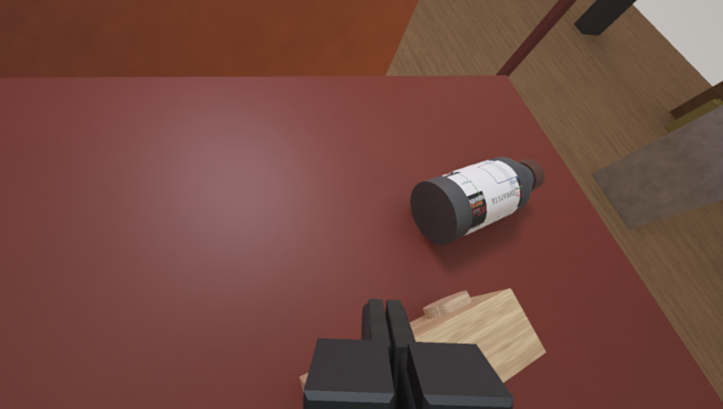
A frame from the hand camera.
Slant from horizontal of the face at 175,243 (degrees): 0
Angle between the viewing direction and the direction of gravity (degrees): 31
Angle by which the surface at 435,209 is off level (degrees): 90
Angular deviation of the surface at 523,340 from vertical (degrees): 90
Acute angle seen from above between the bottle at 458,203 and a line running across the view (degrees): 26
